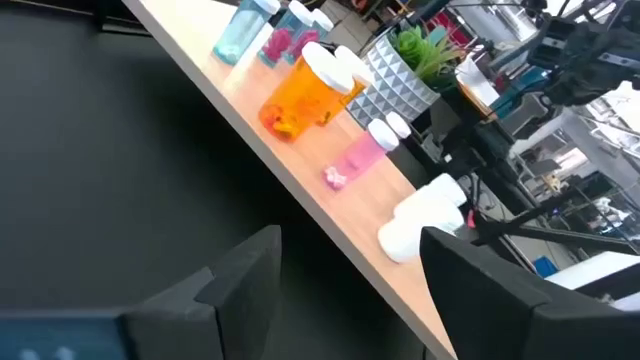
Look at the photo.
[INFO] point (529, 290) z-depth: 6.4 cm
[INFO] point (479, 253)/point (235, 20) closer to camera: point (479, 253)
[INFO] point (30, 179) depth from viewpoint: 17.6 cm
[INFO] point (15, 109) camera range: 19.4 cm
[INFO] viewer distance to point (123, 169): 21.9 cm
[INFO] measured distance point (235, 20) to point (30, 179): 17.8 cm
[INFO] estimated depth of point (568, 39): 42.7 cm
